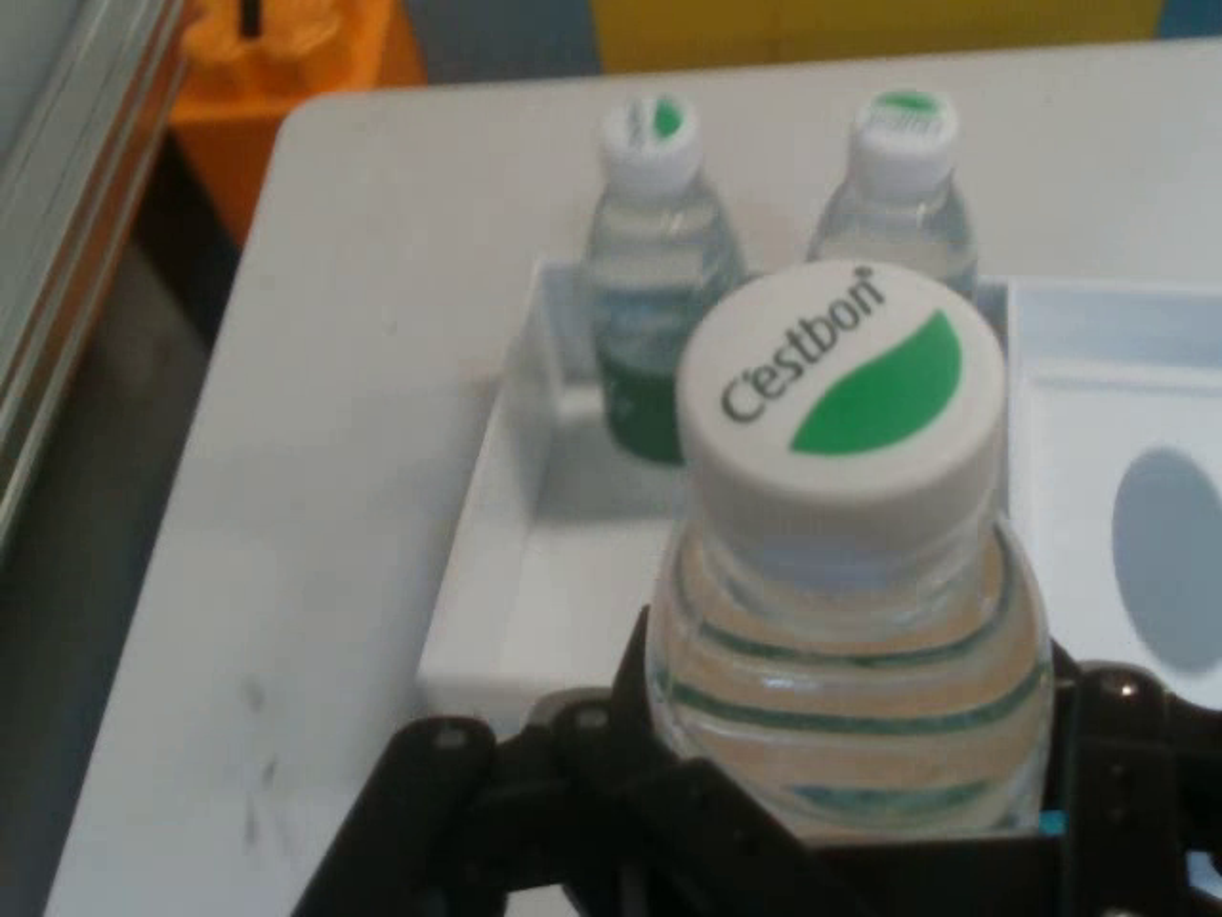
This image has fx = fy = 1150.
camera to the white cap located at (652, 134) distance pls 36.5 centimeters, roughly.
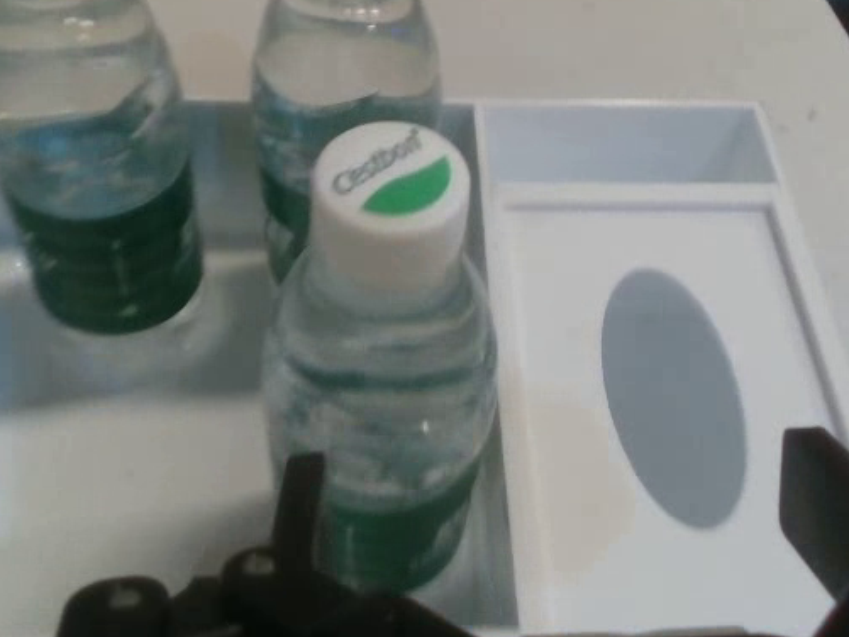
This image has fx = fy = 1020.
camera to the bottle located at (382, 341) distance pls 22.3 centimeters, roughly.
